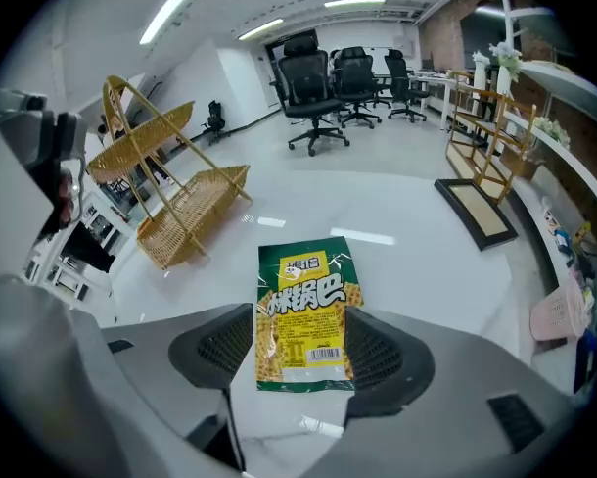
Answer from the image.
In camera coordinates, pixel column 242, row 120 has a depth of 318.4 cm.
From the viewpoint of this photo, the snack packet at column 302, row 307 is 14.5 cm away.
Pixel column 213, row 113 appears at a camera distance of 283.6 cm.
